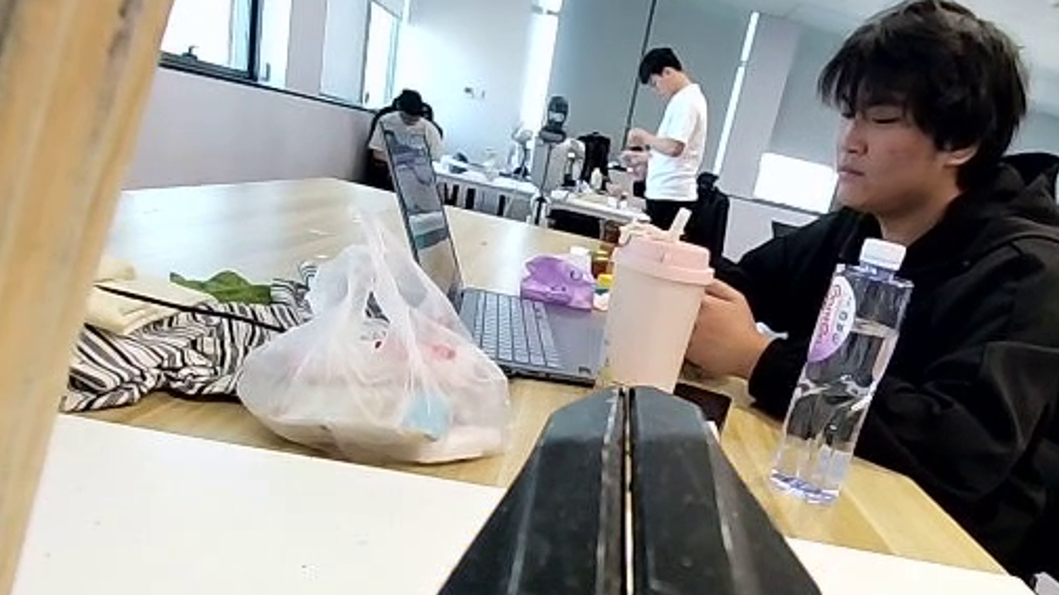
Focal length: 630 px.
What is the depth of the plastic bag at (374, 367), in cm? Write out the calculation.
True size ~ 16.4 cm
Endpoints: (313, 316), (480, 456)
Apparent size = sqrt((480 - 313)**2 + (456 - 316)**2) = 218 px
Distance = focal length * true size / apparent size = 630 * 16.4 / 218 = 47.4 cm
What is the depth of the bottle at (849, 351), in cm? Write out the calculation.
True size ~ 23.1 cm
Endpoints: (802, 497), (885, 242)
Apparent size = sqrt((885 - 802)**2 + (497 - 242)**2) = 268 px
Distance = focal length * true size / apparent size = 630 * 23.1 / 268 = 54.3 cm
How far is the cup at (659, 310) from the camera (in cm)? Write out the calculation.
True size ~ 7.9 cm
Endpoints: (611, 304), (694, 315)
Apparent size = sqrt((694 - 611)**2 + (315 - 304)**2) = 84 px
Distance = focal length * true size / apparent size = 630 * 7.9 / 84 = 59.2 cm
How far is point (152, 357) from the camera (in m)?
0.490
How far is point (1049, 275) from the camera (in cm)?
75.8
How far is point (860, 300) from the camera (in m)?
0.520
